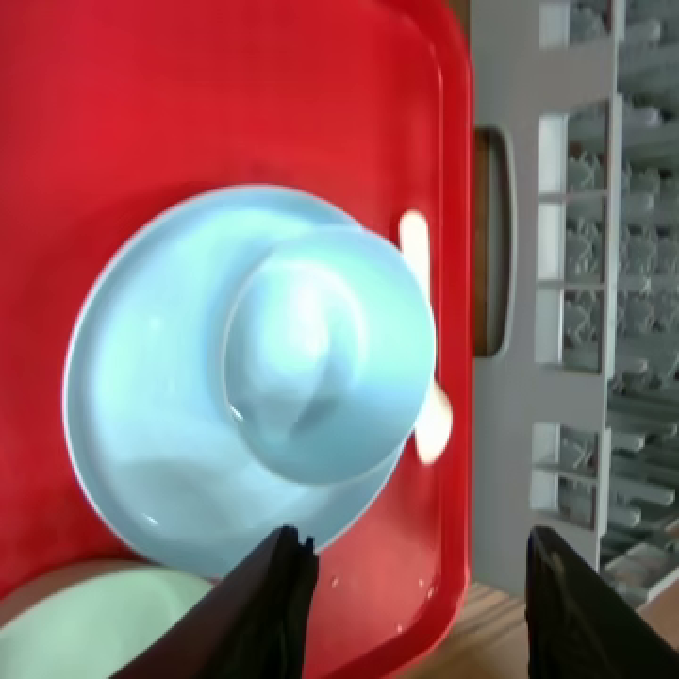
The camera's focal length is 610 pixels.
1. What is the fingertip distance to the spoon? Give it in centimeters. Digits only.
29.6
